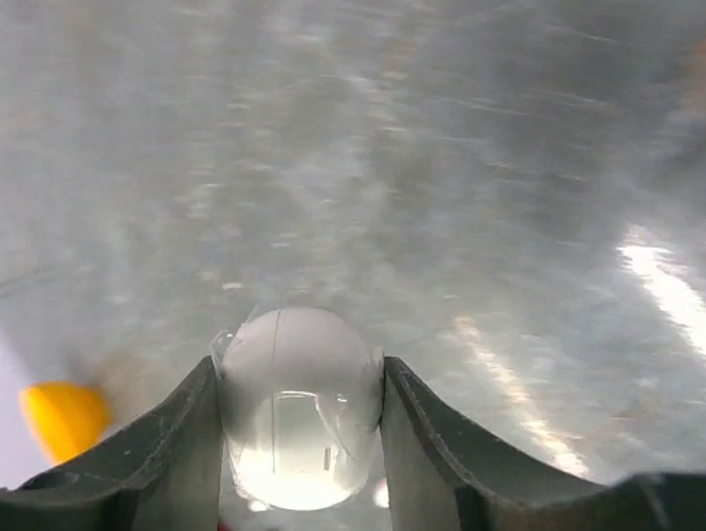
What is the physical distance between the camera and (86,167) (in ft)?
1.442

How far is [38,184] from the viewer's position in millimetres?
521

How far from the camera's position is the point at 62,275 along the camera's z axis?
1.845 ft

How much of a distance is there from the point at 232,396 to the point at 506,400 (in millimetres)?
157

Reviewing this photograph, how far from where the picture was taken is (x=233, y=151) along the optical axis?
312 mm

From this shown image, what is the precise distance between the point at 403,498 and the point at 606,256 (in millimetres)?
133

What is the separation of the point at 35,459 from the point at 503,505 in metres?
0.958

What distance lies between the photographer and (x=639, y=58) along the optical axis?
17.5 centimetres

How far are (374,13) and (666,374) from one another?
0.173 m

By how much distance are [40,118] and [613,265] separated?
46.1cm

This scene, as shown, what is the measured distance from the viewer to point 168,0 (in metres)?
0.306

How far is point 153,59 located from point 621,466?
12.66 inches

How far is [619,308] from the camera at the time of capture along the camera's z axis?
204 millimetres

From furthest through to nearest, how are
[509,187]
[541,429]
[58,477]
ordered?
[541,429] → [509,187] → [58,477]

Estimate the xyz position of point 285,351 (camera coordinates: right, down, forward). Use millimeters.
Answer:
(-16, 20, 128)

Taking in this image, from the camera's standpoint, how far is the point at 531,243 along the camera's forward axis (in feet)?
0.714

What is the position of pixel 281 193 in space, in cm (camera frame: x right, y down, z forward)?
(-3.9, -3.8, 29.9)

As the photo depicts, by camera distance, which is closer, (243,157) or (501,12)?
(501,12)

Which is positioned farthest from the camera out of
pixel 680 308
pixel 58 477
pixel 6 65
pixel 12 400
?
pixel 12 400

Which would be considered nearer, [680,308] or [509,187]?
[680,308]

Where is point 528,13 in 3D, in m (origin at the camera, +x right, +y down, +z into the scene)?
(0.057, -0.082, 0.191)

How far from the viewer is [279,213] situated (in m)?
0.306

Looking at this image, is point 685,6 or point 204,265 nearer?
point 685,6
